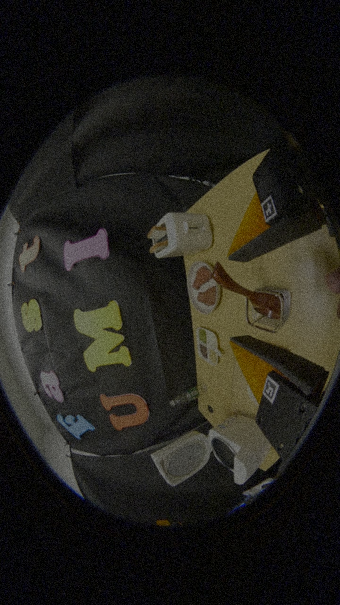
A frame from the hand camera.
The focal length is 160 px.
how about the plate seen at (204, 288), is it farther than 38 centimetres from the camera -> Yep
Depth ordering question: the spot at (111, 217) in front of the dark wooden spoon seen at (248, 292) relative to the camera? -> Nope
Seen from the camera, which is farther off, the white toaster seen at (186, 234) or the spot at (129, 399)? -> The spot at (129, 399) is more distant.
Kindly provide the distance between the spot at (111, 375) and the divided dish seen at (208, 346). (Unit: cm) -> Roughly 60.4 centimetres.
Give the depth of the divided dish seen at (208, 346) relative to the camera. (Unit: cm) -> Roughly 61.8 centimetres from the viewpoint.
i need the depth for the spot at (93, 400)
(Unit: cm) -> The camera is 64.5 centimetres from the spot at (93, 400).
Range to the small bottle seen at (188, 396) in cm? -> Somewhere near 64.6 centimetres.
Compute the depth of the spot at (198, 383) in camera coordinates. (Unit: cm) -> That's 78.2 centimetres.
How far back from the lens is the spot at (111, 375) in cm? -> Roughly 70.3 centimetres.
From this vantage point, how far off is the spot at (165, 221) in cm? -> 42.8 centimetres or so.
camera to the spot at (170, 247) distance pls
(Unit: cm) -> That's 45.1 centimetres.
